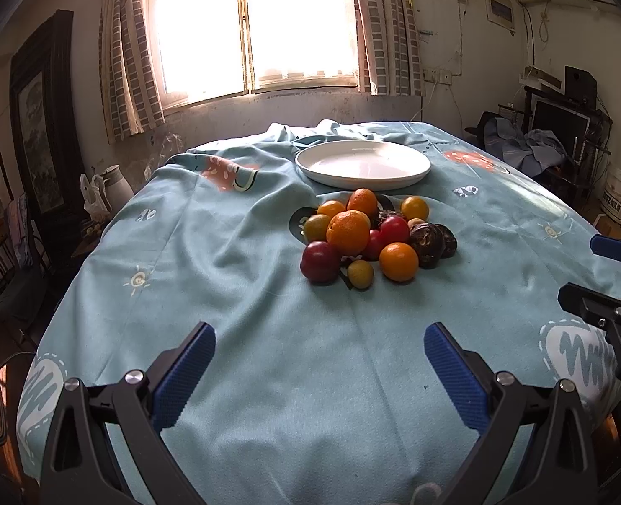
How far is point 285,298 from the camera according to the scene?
23.9 cm

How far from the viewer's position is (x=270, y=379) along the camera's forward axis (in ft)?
0.571

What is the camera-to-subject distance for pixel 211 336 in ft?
0.345

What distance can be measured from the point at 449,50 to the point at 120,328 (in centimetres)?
172.5

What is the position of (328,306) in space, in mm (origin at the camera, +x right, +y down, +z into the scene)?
(16, 49, 228)

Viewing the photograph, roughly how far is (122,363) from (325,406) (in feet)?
0.628

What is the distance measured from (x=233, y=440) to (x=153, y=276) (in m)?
0.226

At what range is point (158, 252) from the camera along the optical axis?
1.028 ft

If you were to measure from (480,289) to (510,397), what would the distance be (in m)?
0.204

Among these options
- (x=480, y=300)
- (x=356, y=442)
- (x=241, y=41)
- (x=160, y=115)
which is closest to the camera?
(x=356, y=442)

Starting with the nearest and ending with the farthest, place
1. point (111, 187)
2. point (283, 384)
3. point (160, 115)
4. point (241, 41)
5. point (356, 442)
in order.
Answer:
point (356, 442) < point (283, 384) < point (111, 187) < point (241, 41) < point (160, 115)

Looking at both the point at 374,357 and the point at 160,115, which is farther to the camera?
the point at 160,115

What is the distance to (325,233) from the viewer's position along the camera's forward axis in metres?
0.284

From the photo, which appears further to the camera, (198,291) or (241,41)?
(241,41)

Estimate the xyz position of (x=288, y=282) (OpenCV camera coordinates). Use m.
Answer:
(-0.022, 0.030, 0.255)

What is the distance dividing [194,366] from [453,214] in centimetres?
34.2

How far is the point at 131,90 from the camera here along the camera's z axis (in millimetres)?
833

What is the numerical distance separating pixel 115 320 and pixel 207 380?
5.85 inches

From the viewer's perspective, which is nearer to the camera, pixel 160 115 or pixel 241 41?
pixel 241 41

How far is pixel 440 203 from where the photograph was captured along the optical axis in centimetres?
33.2

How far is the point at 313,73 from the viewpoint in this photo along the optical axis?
1.046m

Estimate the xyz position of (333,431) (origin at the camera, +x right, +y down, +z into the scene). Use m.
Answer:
(0.013, 0.112, 0.133)

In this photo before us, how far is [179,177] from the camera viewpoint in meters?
0.475
